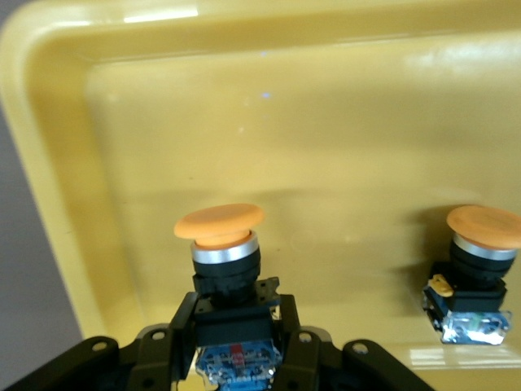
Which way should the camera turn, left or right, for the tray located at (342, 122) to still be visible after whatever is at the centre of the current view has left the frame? Right.
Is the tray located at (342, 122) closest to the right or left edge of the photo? Right.
